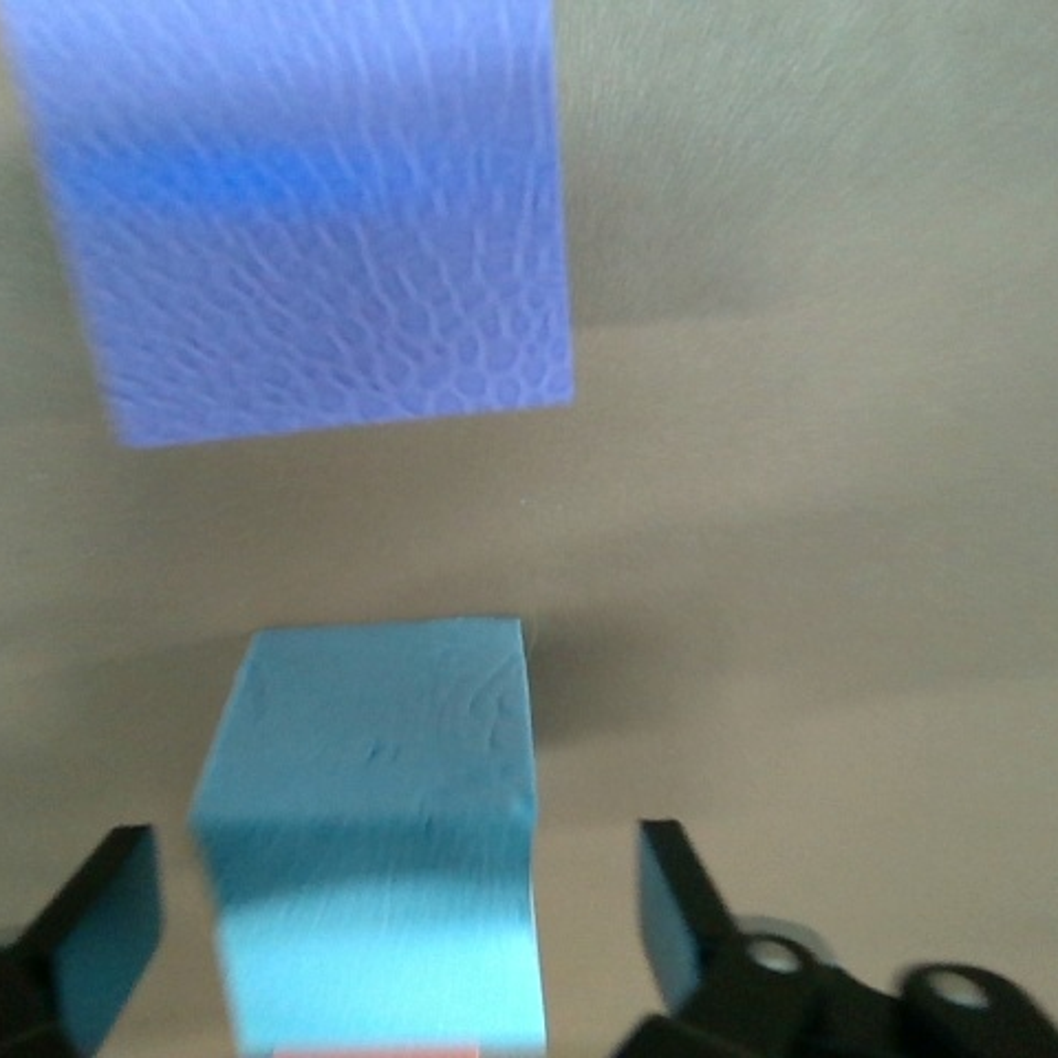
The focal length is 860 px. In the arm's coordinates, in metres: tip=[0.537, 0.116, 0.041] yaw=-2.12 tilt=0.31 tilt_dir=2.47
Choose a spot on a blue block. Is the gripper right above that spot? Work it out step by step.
Blue block: pixel (373, 772)
Spot straight below the gripper: (399, 842)
Offset right in the picture ≈ -0.003 m
Offset up in the picture ≈ 0.025 m
Picture right, in the arm's axes = (cos(yaw), sin(yaw)) = (cos(-2.12), sin(-2.12)) = (-0.522, -0.853)
Picture up, in the arm's axes = (-sin(yaw), cos(yaw)) = (0.853, -0.522)
Move = offset right × picture right + offset up × picture up = -0.003 × (-0.522, -0.853) + 0.025 × (0.853, -0.522) = (0.023, -0.010) m
New position = tip + move = (0.537, 0.116) + (0.023, -0.010) = (0.560, 0.106) m
Distance to move = √(0.023² + (-0.010)²) = 0.025 m
Lined up (within 0.02 m)? 0.025 ≥ 0.02, so no
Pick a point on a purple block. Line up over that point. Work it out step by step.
Purple block: pixel (307, 210)
Spot straight below the gripper: (399, 842)
Offset right in the picture ≈ -0.004 m
Offset up in the picture ≈ 0.116 m
Picture right, in the arm's axes = (cos(yaw), sin(yaw)) = (cos(-2.12), sin(-2.12)) = (-0.522, -0.853)
Picture up, in the arm's axes = (-sin(yaw), cos(yaw)) = (0.853, -0.522)
Move = offset right × picture right + offset up × picture up = -0.004 × (-0.522, -0.853) + 0.116 × (0.853, -0.522) = (0.101, -0.057) m
New position = tip + move = (0.537, 0.116) + (0.101, -0.057) = (0.638, 0.059) m
Distance to move = √(0.101² + (-0.057)²) = 0.116 m
Already lined up (within 0.02 m)? 0.116 ≥ 0.02, so no
